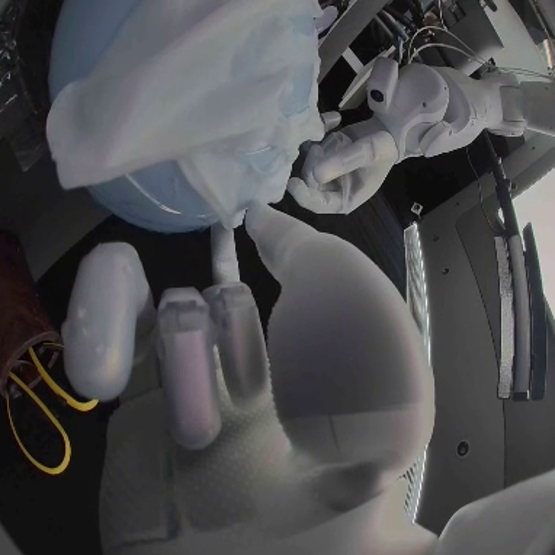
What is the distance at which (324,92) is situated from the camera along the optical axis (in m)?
1.954

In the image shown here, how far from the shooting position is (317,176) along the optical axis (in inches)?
7.18

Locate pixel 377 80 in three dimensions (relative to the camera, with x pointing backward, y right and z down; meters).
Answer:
(-0.173, 0.122, -0.187)

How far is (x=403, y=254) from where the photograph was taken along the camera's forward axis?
7.099 ft

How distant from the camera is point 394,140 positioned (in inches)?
7.81

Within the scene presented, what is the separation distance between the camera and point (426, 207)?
2.227m

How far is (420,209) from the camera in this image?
2.293 metres

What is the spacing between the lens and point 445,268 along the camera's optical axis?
63.60 inches

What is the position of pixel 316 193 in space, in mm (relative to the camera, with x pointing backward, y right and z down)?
(-216, 45, -77)

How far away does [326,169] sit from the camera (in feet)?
0.592

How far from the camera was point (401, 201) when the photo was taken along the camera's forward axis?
2389 mm

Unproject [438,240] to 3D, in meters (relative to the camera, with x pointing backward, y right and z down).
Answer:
(-1.877, 1.911, -0.334)
